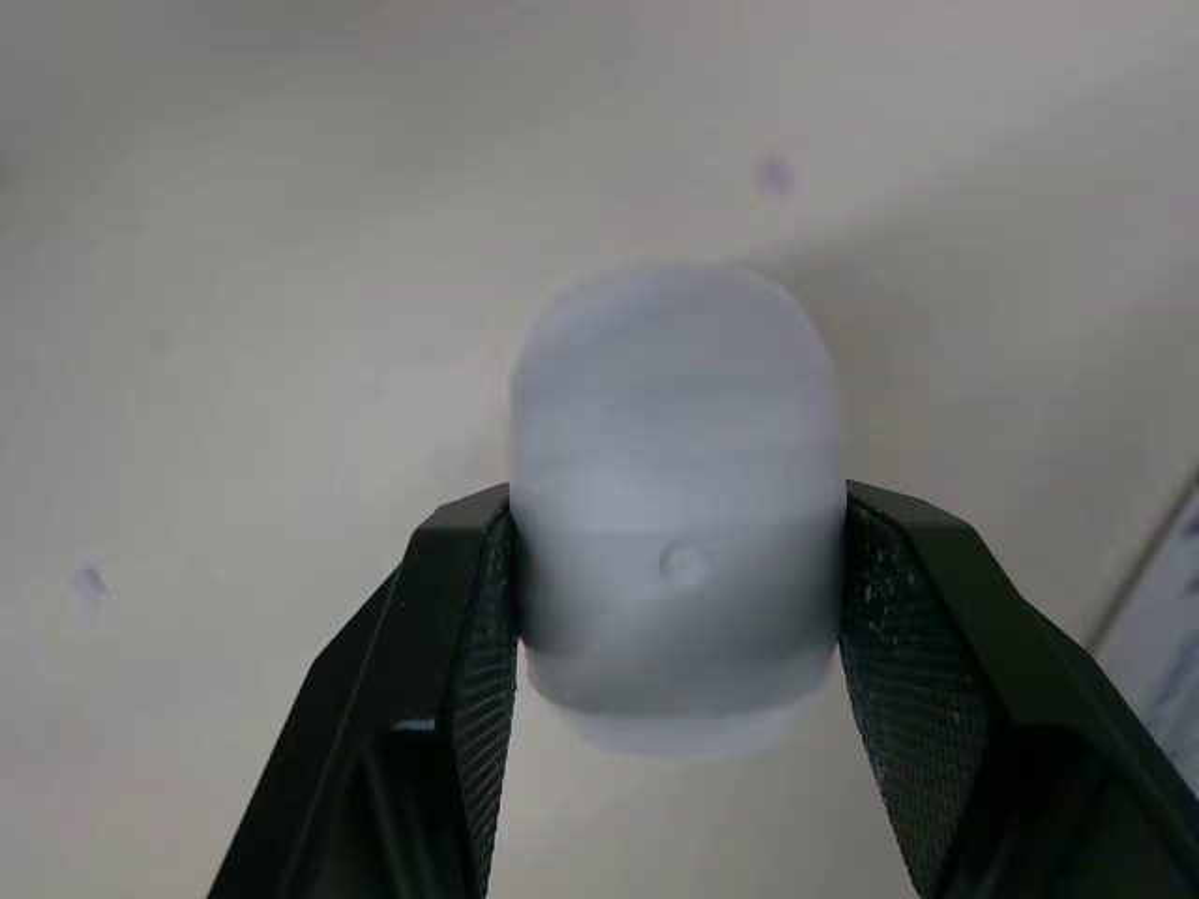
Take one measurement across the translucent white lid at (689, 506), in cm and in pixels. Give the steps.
True span ≈ 3.8 cm
Endpoints: (512, 506), (843, 506)
Apparent span = 843 − 512 = 331 px
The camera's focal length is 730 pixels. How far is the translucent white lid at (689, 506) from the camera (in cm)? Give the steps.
Depth = focal length × true span / apparent span = 730 × 3.8 / 331 = 8.4 cm
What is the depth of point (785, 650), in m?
0.083
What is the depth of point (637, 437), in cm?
7.9
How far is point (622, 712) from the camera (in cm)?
8.4
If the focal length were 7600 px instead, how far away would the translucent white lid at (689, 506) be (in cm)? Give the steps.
Depth = focal length × true span / apparent span = 7600 × 3.8 / 331 = 87.3 cm
